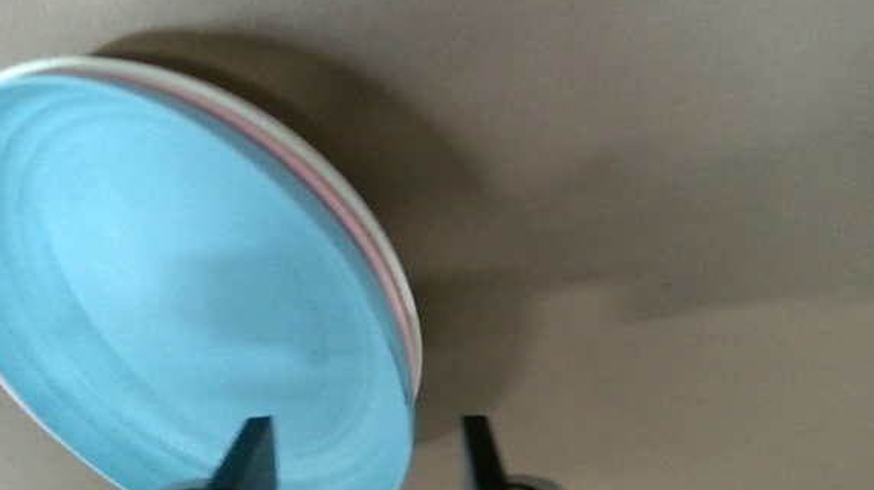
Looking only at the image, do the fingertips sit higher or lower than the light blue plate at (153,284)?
lower
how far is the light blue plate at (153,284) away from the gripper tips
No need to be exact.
11 cm
